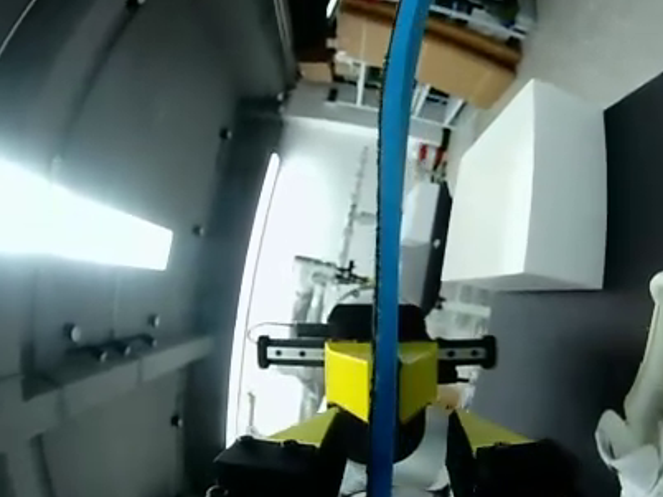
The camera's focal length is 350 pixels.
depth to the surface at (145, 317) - 3.7 m
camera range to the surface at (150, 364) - 3.2 m
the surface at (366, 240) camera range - 4.6 m
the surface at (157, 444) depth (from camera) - 3.8 m
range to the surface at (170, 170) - 3.8 m
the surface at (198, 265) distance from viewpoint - 5.0 m
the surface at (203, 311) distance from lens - 5.0 m
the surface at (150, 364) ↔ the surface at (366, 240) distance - 3.1 m
